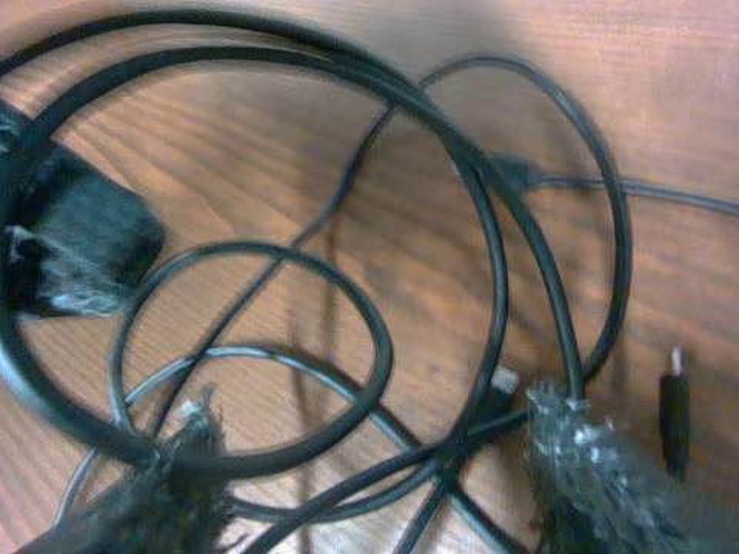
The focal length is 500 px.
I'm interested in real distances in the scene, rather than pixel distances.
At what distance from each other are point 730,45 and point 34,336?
14.29 inches

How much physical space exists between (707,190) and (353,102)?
0.553ft

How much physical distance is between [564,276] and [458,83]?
0.383 feet

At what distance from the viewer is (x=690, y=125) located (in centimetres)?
19.6

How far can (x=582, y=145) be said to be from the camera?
20.8 cm

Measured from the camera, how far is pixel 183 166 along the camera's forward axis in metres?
0.29

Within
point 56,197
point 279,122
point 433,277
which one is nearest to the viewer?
point 56,197

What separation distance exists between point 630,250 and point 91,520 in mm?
181

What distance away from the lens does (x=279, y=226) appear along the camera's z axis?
244 mm

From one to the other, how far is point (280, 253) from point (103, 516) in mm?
180

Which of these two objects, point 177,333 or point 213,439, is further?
point 177,333

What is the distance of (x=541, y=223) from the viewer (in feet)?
0.65

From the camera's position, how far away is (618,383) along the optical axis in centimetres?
16.5

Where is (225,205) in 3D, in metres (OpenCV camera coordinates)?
(-0.076, -0.038, 0.264)

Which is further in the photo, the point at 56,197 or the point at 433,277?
the point at 433,277

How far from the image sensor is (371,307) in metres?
0.21

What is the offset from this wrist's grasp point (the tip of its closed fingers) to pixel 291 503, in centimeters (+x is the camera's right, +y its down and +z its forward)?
(-2.8, 4.9, 8.8)

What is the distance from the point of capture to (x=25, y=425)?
243 millimetres

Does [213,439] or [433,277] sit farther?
[433,277]

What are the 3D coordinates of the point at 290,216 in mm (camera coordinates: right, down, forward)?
(-39, -30, 245)

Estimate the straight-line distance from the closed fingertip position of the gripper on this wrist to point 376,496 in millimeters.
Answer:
90

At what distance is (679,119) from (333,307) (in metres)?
0.16

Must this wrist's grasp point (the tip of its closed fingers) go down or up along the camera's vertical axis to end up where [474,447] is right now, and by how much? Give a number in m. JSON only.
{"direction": "down", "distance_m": 0.024}

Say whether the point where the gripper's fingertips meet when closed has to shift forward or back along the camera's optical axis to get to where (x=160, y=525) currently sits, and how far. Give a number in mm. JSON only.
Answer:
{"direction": "back", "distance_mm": 29}

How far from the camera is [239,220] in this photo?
256 millimetres

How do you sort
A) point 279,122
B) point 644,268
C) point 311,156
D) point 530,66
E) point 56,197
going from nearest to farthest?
1. point 56,197
2. point 644,268
3. point 530,66
4. point 311,156
5. point 279,122

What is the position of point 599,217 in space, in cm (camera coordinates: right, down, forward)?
(8.9, -2.3, 19.2)
